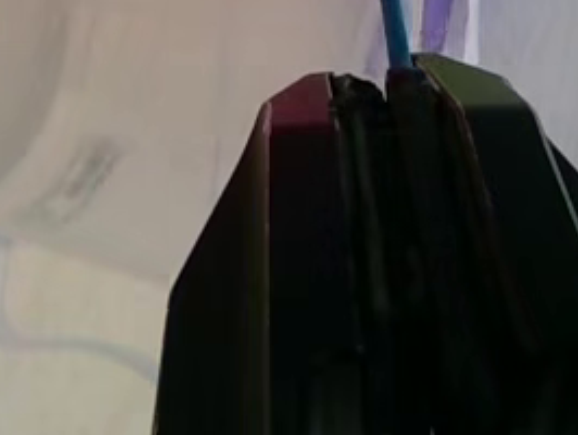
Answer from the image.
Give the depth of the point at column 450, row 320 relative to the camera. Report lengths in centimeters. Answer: 6 cm or so.
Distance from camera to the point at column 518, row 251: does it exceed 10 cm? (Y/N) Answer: N
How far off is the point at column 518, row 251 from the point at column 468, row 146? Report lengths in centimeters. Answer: Somewhere around 1 cm.
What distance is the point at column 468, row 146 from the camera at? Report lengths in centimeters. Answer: Maybe 7 cm.
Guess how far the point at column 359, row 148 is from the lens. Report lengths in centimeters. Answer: 7 cm, roughly.
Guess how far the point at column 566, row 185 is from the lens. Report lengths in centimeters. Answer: 7 cm, roughly.
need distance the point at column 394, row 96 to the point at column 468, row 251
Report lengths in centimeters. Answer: About 2 cm apart.
